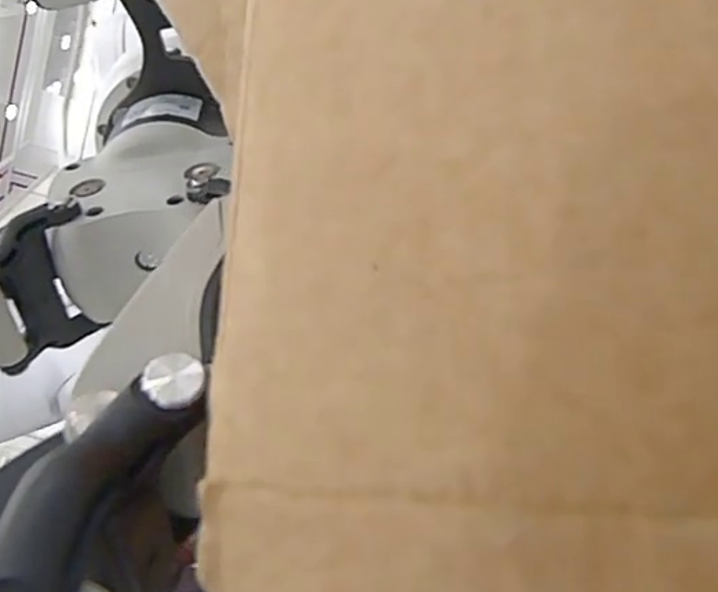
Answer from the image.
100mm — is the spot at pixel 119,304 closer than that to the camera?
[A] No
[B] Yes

A

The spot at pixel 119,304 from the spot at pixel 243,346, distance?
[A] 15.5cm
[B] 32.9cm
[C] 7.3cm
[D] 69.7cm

A

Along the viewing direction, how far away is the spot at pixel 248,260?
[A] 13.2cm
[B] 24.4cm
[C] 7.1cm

C

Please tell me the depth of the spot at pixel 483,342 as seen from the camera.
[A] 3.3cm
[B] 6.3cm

B

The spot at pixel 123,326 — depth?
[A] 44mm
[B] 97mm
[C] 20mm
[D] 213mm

B

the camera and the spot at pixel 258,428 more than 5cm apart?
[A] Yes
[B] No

A

